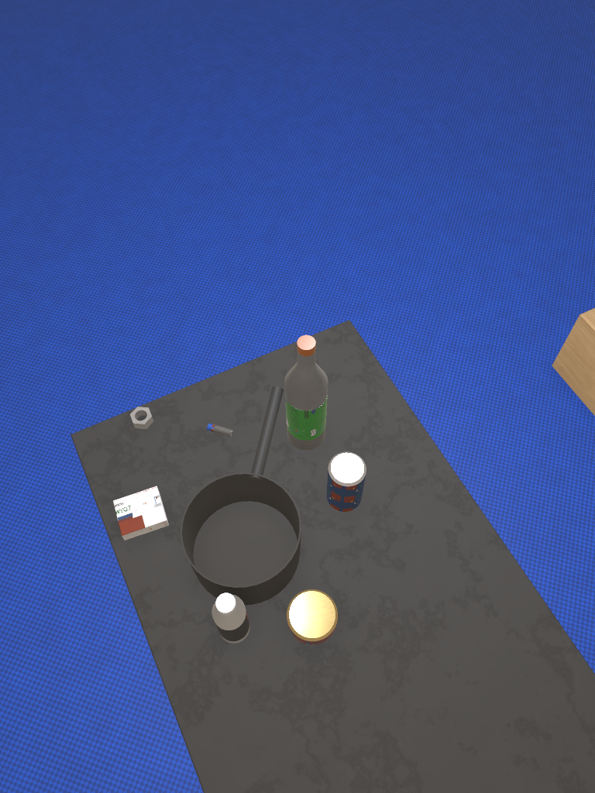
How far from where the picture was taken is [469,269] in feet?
8.30

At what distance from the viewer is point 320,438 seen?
1.31 metres

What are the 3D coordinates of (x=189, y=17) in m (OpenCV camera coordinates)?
(-0.549, -1.926, 3.448)

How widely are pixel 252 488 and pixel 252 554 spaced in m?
0.12

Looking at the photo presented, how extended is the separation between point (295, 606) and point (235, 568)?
0.440 feet

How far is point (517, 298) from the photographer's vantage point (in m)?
2.45

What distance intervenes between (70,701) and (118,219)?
69.30 inches

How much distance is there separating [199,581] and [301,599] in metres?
0.18

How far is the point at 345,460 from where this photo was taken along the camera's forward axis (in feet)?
3.86

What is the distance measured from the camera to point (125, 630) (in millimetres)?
1850

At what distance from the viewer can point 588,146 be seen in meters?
2.89

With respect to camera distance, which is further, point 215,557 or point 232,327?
point 232,327

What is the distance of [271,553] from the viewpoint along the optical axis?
1.21 meters

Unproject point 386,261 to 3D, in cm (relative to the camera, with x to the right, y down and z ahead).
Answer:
(33.4, -50.9, 255.6)

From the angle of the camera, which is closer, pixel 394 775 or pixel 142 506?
pixel 394 775

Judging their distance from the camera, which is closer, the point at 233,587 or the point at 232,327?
the point at 233,587

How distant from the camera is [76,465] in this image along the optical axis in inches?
83.28
